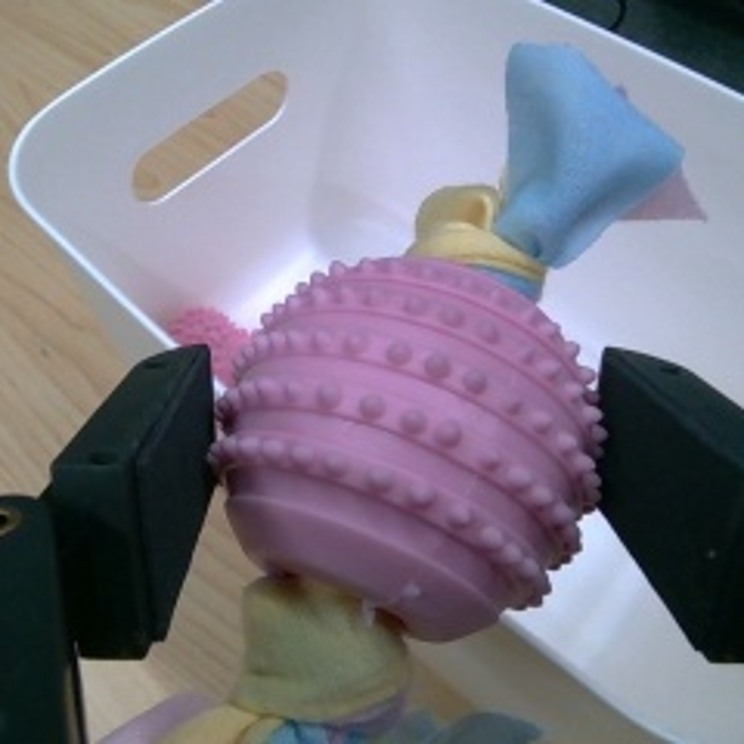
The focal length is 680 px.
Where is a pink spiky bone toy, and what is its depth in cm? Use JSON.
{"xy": [407, 451], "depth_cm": 7.8}
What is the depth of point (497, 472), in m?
0.079
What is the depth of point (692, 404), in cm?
8.2
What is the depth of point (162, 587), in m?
0.076
